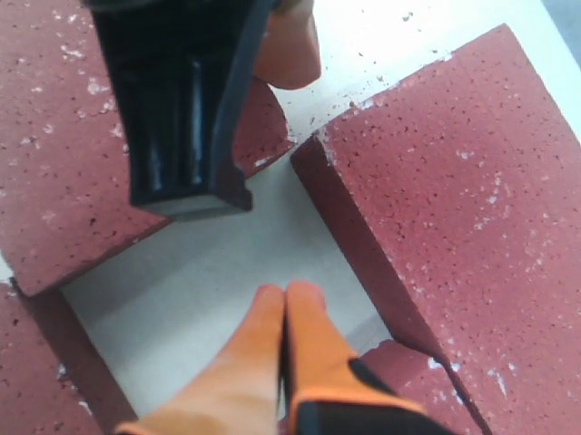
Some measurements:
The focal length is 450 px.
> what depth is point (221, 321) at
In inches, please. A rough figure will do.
The distance between the lens and point (221, 321) is 9 in.
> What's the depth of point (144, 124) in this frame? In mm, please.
Relative to the camera, point (144, 124) sits at a depth of 83 mm.
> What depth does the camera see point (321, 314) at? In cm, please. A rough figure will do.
Seen from the camera, point (321, 314) lies at a depth of 10 cm.
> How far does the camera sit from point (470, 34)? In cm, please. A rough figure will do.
Measured from the camera, point (470, 34) is 27 cm away.
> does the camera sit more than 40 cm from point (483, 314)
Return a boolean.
false
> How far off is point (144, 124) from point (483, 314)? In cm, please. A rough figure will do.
Point (483, 314) and point (144, 124) are 17 cm apart.
